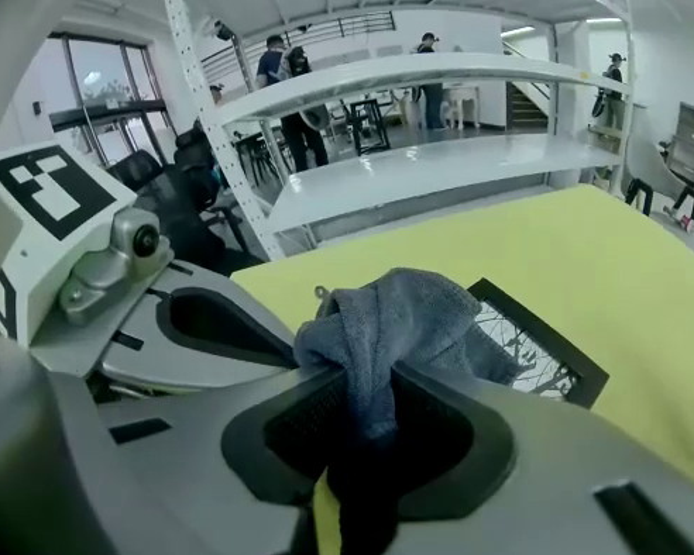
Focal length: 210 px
The cloth at (398, 314) is at a depth of 110 millimetres.
The point at (492, 128) is at a depth of 2527 millimetres.
The point at (318, 79) is at a depth of 423 millimetres.
The point at (463, 95) is at a depth of 2452 millimetres.
